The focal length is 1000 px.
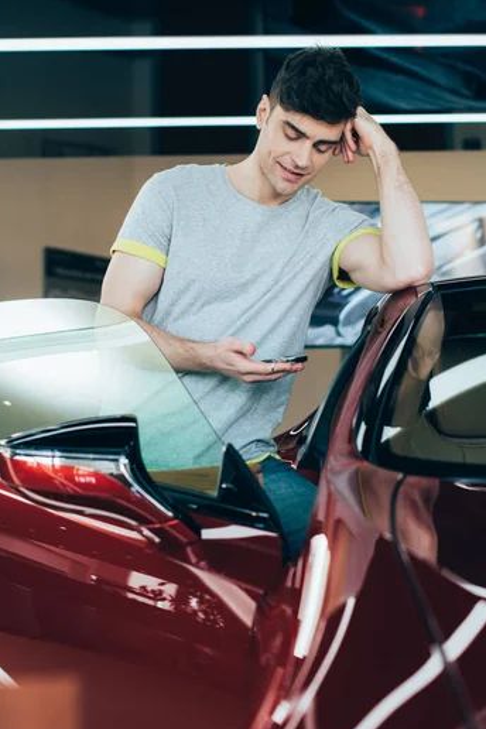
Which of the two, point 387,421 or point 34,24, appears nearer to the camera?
point 387,421

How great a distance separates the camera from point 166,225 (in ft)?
5.98

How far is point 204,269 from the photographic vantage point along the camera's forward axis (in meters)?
1.78

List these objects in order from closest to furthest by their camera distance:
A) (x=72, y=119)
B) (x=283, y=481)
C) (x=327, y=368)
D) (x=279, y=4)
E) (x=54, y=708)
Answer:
1. (x=54, y=708)
2. (x=283, y=481)
3. (x=279, y=4)
4. (x=72, y=119)
5. (x=327, y=368)

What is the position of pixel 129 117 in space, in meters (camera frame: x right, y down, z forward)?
(-0.73, -1.59, 6.43)

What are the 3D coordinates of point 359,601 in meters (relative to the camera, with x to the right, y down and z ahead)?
(0.11, 0.22, 0.91)

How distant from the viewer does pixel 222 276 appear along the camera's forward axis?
70.0 inches

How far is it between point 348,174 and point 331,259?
565 centimetres

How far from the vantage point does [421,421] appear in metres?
1.45

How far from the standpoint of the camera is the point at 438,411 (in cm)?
149

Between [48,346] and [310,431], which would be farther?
[310,431]

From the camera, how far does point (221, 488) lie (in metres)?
1.14

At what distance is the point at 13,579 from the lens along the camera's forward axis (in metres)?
1.16

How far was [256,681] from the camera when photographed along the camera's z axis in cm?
95

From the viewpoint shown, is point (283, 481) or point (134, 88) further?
point (134, 88)

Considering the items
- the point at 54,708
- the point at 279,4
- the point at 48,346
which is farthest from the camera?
the point at 279,4

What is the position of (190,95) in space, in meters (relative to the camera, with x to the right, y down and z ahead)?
(-0.32, -1.64, 6.07)

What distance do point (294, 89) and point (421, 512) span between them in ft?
3.32

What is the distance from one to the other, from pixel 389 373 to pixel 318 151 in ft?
2.00

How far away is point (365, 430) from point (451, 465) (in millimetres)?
142

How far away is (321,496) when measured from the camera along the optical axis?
1.14 meters

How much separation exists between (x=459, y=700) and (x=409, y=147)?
6.27 metres

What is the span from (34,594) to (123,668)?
0.15 m
